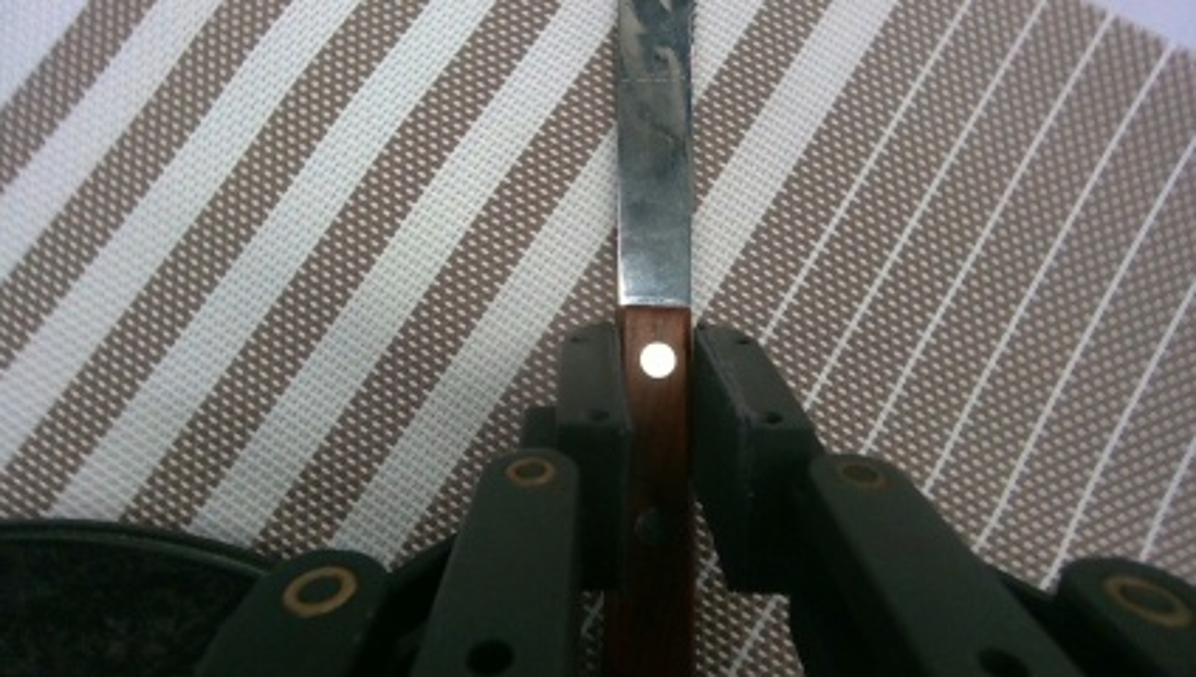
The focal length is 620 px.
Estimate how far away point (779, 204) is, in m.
0.119
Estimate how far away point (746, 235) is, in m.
0.118
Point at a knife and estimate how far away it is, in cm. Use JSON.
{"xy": [650, 607], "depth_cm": 8.5}
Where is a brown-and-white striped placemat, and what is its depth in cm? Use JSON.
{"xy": [308, 173], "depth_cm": 11.8}
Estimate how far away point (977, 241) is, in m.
0.119
